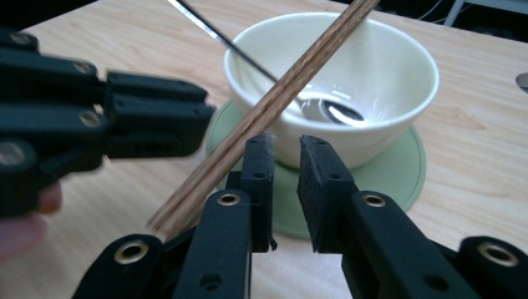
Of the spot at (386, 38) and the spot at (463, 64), the spot at (463, 64) is lower.
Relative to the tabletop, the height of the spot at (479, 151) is zero centimetres.
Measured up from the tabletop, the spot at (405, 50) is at six centimetres.
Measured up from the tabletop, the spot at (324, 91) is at two centimetres.
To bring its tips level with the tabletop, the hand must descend six centimetres.
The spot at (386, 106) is three centimetres above the tabletop.
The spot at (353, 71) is four centimetres above the tabletop.
